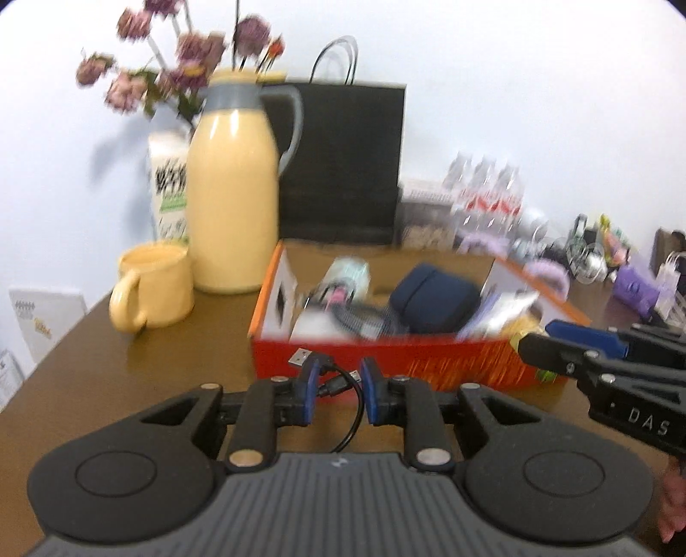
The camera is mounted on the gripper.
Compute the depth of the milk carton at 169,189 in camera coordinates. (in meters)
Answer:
Its depth is about 0.459 m.
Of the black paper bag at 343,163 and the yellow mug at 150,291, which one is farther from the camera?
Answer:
The farther one is the black paper bag.
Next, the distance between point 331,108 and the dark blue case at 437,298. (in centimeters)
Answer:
roughly 39.3 cm
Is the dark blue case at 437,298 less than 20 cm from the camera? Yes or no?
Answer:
no
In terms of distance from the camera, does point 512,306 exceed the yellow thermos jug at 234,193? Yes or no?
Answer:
no
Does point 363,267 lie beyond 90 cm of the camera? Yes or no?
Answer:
no
